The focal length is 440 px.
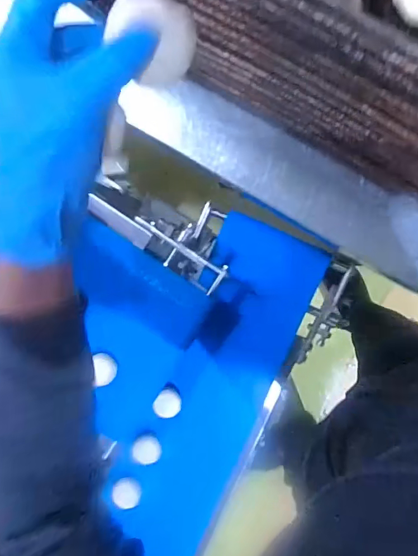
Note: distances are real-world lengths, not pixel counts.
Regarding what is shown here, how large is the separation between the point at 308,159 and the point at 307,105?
12.0cm

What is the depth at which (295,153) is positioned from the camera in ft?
1.991

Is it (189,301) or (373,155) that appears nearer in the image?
(373,155)

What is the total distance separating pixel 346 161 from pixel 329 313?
309 millimetres

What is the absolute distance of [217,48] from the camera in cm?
49.6

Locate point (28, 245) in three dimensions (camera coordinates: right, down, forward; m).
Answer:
(-0.103, -0.019, 0.251)

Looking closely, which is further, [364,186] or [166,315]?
[166,315]

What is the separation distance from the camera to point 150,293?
0.758 meters

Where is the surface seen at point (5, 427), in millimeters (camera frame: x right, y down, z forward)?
(-129, 95, 284)

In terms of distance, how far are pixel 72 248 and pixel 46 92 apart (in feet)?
0.299

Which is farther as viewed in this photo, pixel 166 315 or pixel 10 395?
pixel 166 315

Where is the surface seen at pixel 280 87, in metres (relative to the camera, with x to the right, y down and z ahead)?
(0.082, -0.218, 0.491)

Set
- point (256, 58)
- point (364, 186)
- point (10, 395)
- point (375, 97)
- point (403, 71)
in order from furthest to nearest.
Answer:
point (364, 186) > point (256, 58) > point (375, 97) > point (403, 71) > point (10, 395)

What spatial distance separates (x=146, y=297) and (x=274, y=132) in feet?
1.136

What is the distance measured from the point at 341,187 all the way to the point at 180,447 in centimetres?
54.4

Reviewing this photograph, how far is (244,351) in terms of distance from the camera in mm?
807

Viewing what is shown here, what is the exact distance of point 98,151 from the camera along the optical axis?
0.259 metres

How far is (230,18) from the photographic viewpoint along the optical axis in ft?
1.403

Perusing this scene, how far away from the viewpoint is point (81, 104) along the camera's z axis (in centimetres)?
24.7

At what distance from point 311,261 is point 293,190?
0.185 meters

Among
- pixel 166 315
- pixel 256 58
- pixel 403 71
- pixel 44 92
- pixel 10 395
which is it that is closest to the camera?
pixel 44 92

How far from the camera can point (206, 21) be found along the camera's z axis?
453 mm

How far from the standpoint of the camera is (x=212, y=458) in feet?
2.705
